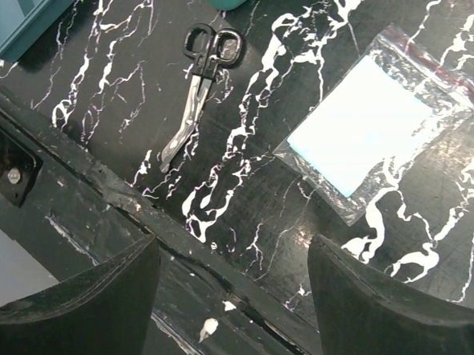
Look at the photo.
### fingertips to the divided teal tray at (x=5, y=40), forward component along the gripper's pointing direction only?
30.9 centimeters.

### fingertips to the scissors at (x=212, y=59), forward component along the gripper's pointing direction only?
22.2 centimeters.

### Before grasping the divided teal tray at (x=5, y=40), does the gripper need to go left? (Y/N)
Y.

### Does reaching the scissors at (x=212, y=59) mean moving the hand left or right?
Left.

